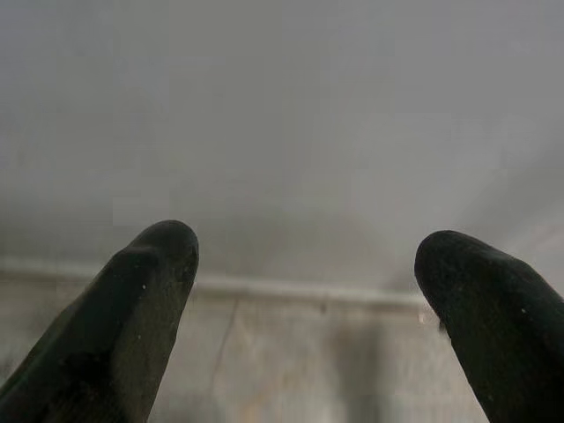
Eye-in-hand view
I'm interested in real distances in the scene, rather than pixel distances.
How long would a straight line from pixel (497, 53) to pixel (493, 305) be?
23.6 centimeters
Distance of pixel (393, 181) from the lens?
37.5 centimeters
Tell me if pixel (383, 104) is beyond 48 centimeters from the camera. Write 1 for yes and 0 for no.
0
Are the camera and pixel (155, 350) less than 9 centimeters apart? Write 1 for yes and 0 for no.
1
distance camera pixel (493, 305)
7.0 centimeters
